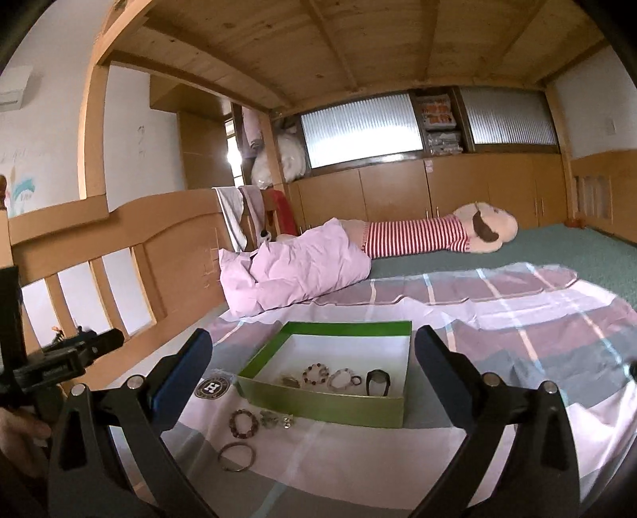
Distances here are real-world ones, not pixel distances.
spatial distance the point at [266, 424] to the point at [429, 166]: 1382 mm.
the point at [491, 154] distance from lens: 1050 mm.
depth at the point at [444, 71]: 919 mm.
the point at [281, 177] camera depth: 1420 mm.
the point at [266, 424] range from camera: 332 mm.
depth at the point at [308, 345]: 538 mm.
